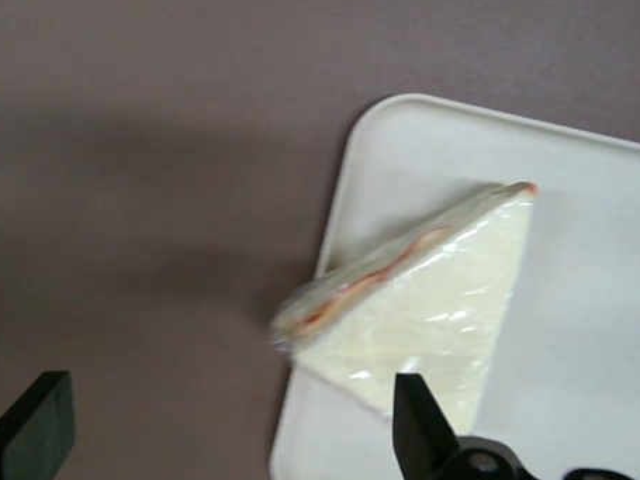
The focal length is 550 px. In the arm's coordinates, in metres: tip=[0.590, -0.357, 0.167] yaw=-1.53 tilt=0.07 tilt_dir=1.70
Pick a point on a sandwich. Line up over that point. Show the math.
Sandwich: at (422, 304)
Going straight down, the gripper lands at: (275, 246)
Error right in the picture ~ 0.082 m
Error up in the picture ~ -0.026 m
Picture right, in the arm's axes = (cos(yaw), sin(yaw)) = (cos(-1.53), sin(-1.53)) = (0.041, -0.999)
Picture up, in the arm's axes = (-sin(yaw), cos(yaw)) = (0.999, 0.041)
Move = error right * picture right + error up * picture up = 0.082 * (0.041, -0.999) + (-0.026) * (0.999, 0.041) = (-0.023, -0.083) m
New position = tip + move = (0.590, -0.357) + (-0.023, -0.083) = (0.567, -0.440) m
Distance to move = sqrt((-0.023)**2 + (-0.083)**2) = 0.086 m
Lined up before the move (within 0.02 m)? 0.086 >= 0.02, so no
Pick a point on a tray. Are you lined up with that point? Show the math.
Tray: at (613, 327)
Going straight down, the gripper lands at: (275, 246)
Error right in the picture ~ 0.200 m
Error up in the picture ~ -0.049 m
Picture right, in the arm's axes = (cos(yaw), sin(yaw)) = (cos(-1.53), sin(-1.53)) = (0.041, -0.999)
Picture up, in the arm's axes = (-sin(yaw), cos(yaw)) = (0.999, 0.041)
Move = error right * picture right + error up * picture up = 0.200 * (0.041, -0.999) + (-0.049) * (0.999, 0.041) = (-0.041, -0.202) m
New position = tip + move = (0.590, -0.357) + (-0.041, -0.202) = (0.549, -0.559) m
Distance to move = sqrt((-0.041)**2 + (-0.202)**2) = 0.206 m
Lined up (within 0.02 m)? 0.206 >= 0.02, so no
